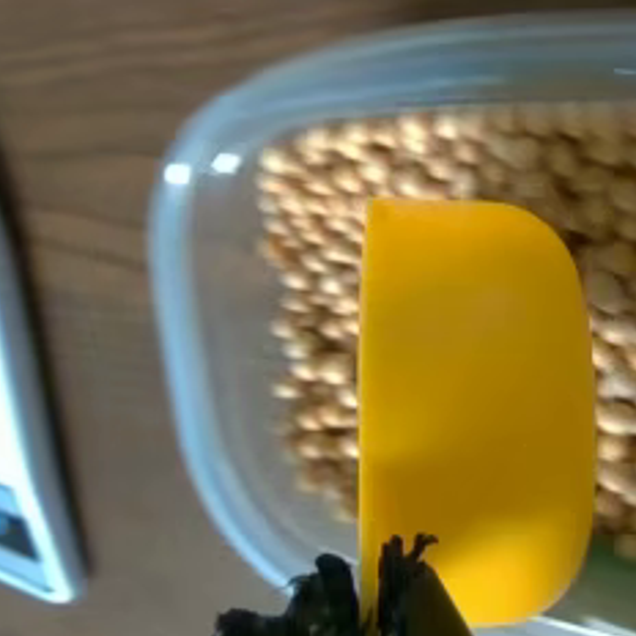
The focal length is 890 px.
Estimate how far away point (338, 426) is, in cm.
20.4
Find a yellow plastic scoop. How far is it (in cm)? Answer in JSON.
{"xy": [475, 368], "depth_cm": 11.6}
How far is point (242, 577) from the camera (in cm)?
32.7
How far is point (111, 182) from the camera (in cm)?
29.9
